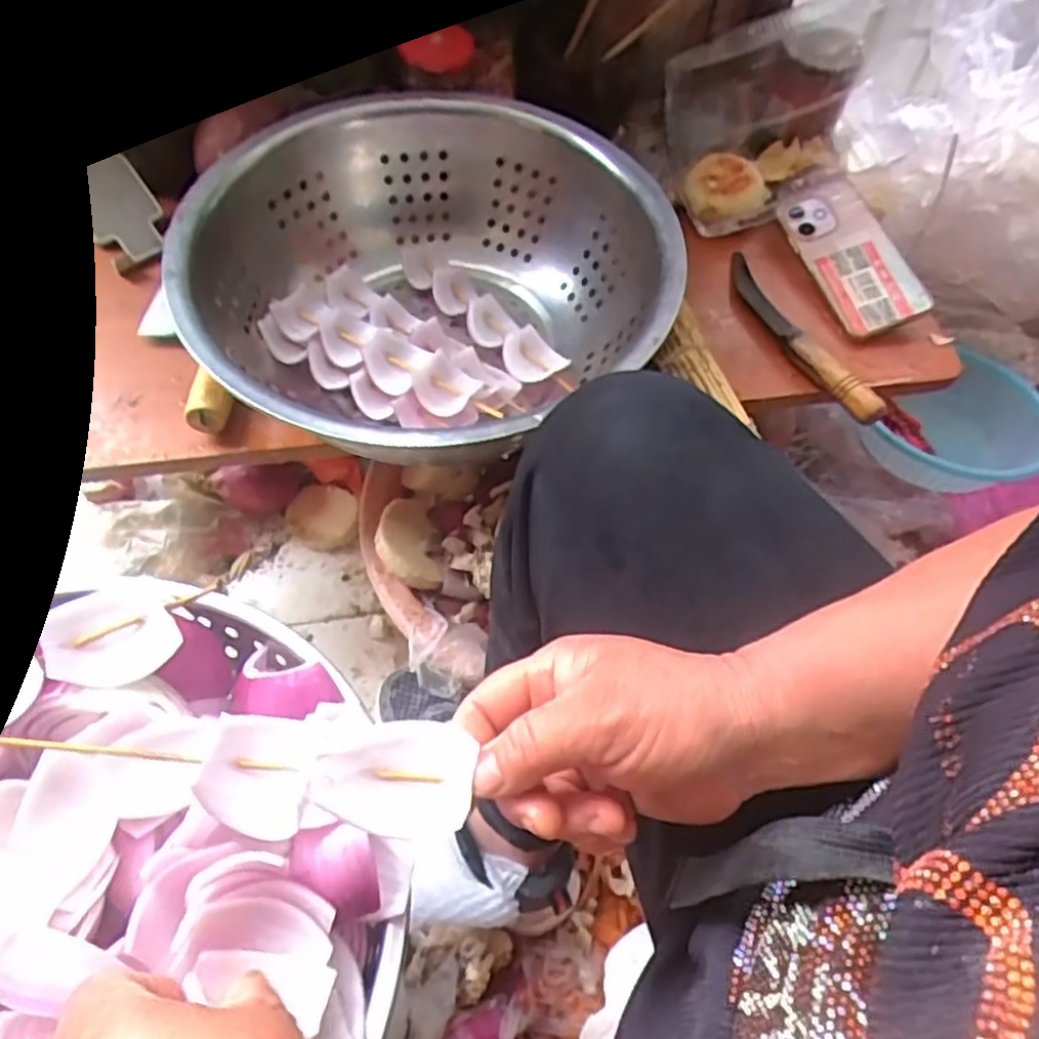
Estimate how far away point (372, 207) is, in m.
0.502
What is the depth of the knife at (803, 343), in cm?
66.1
